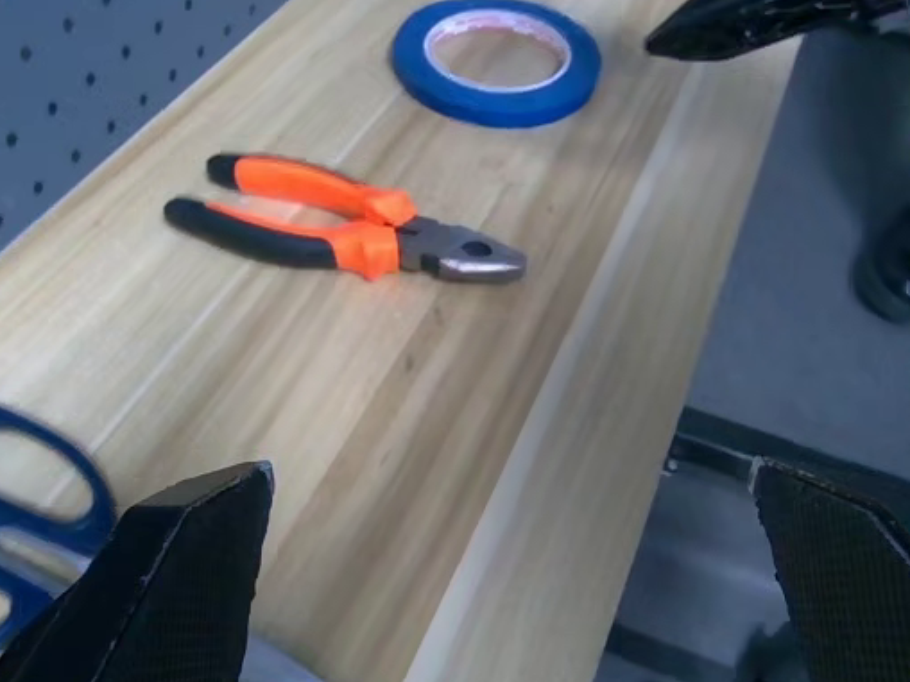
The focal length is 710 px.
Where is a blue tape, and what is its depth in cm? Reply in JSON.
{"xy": [446, 93], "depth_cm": 35.7}
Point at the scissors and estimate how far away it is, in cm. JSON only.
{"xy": [273, 675], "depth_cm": 20.9}
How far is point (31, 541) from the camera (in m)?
0.23
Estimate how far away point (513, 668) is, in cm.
21.9
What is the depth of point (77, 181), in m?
0.32
